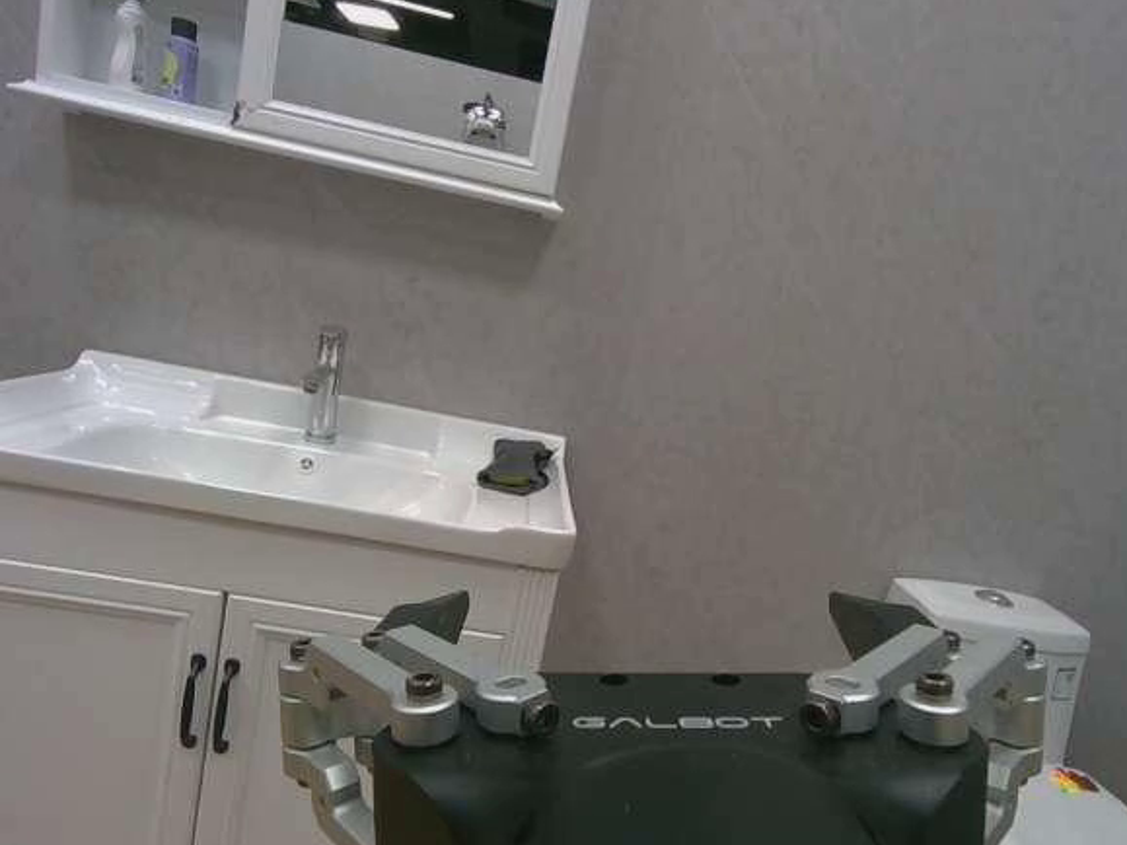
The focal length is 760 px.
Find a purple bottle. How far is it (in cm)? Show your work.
Position in the image: (180, 71)
Edges: (177, 99), (182, 18)
Size in pixels = √((182 - 177)² + (99 - 18)²) = 81 px
Actual size ≈ 11.7 cm
Depth = focal length × actual size / size in pixels = 760 × 11.7 / 81 = 109.8 cm
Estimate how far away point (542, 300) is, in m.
1.302
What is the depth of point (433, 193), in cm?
125.0
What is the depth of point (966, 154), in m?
1.315
